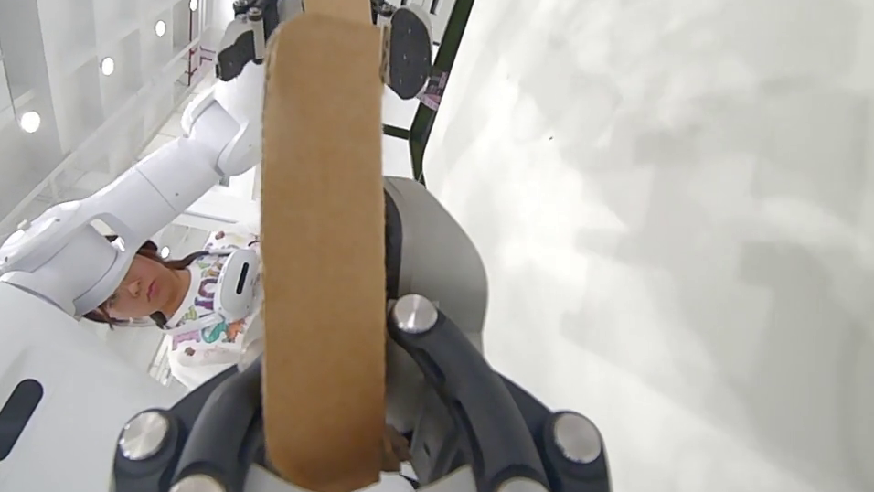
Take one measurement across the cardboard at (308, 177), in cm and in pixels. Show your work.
Real size ≈ 2.1 cm
Edges: (263, 178), (381, 177)
Apparent size = √((381 - 263)² + (178 - 177)²) = 118 px
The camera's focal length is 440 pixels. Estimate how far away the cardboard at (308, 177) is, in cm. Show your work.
Distance from the camera = focal length × real size / apparent size = 440 × 2.1 / 118 = 7.8 cm
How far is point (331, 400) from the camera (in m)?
0.076
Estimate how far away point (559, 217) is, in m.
0.329
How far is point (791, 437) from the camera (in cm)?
14.6
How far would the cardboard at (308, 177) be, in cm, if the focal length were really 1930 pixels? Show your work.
Distance from the camera = focal length × real size / apparent size = 1930 × 2.1 / 118 = 34.3 cm
